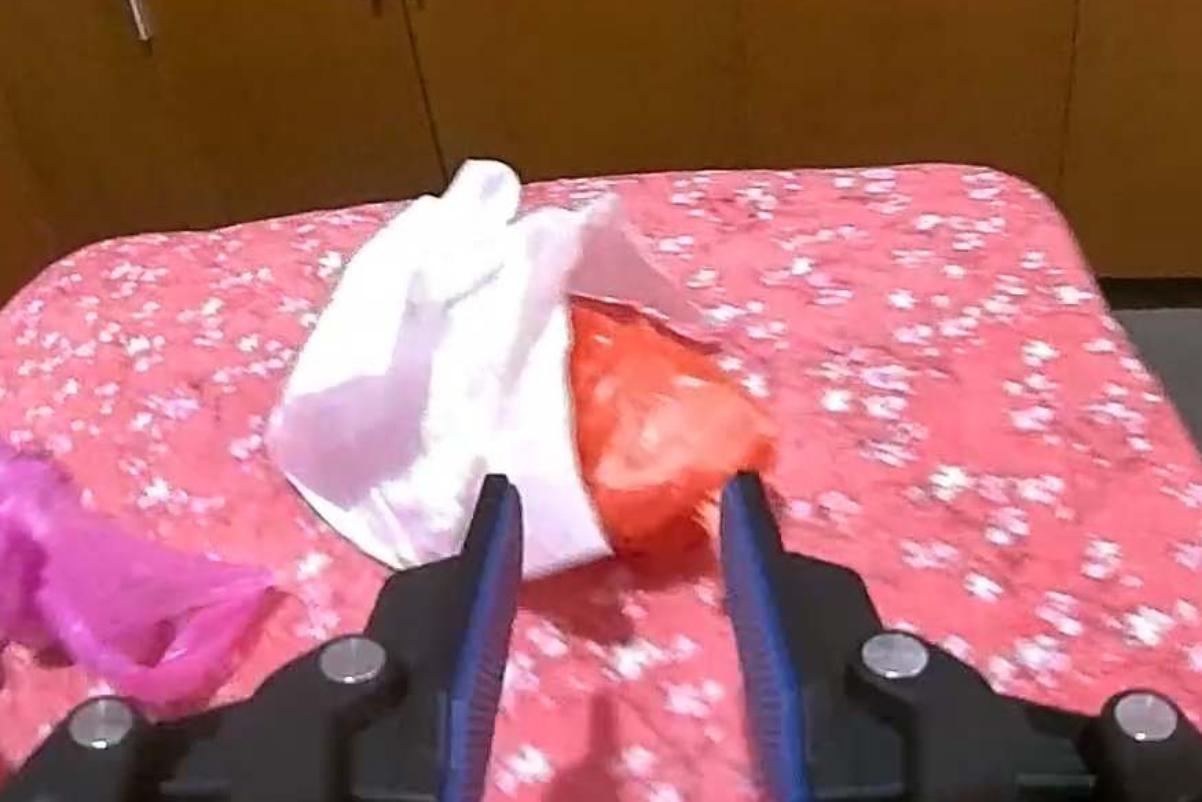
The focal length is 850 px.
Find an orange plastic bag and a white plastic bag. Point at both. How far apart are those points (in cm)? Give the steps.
Orange plastic bag: pixel (662, 424), depth ≈ 19.2 cm
White plastic bag: pixel (432, 367), depth ≈ 19.8 cm
Difference in the image plane ≈ 5.6 cm
Depth difference = 19.8 - 19.2 = 0.6 cm
Straight-line distance = sqrt(difference in the image plane^2 + depth difference^2) = sqrt(5.6^2 + 0.6^2) = 5.6 cm
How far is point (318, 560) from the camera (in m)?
0.24
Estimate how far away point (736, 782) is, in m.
0.17
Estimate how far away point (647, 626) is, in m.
0.21
